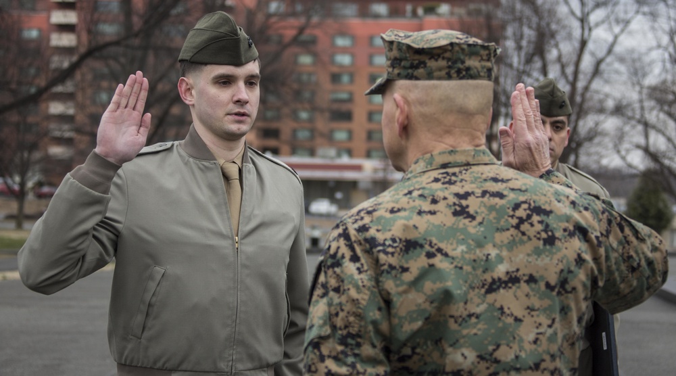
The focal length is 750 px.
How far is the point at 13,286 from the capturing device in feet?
50.0

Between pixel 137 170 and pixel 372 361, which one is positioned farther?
pixel 137 170

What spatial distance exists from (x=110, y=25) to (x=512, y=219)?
76.1ft

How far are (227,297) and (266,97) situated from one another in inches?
1358

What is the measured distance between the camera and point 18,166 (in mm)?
39031

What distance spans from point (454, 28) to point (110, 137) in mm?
27056

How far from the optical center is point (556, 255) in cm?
216

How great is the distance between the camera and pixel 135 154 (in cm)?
293

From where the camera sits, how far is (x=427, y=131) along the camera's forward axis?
2238mm

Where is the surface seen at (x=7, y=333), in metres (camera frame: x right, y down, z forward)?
(-4.26, 1.87, 9.73)

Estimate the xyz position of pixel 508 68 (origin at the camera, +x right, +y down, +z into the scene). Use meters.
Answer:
(5.58, -3.92, 24.77)

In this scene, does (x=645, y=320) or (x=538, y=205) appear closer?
(x=538, y=205)

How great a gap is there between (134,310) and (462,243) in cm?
158

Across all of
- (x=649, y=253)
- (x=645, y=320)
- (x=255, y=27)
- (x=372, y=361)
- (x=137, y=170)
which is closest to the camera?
(x=372, y=361)

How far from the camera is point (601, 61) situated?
83.7ft

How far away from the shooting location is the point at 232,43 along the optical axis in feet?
11.5

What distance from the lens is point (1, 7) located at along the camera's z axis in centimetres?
1705

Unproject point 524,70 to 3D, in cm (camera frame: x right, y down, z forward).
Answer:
(580, -365, 2350)

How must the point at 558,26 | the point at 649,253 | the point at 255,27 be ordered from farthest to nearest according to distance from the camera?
the point at 255,27, the point at 558,26, the point at 649,253

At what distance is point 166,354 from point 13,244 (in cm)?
2443

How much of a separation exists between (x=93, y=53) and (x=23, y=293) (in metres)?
6.38

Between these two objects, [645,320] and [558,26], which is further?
[558,26]

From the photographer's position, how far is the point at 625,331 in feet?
35.6
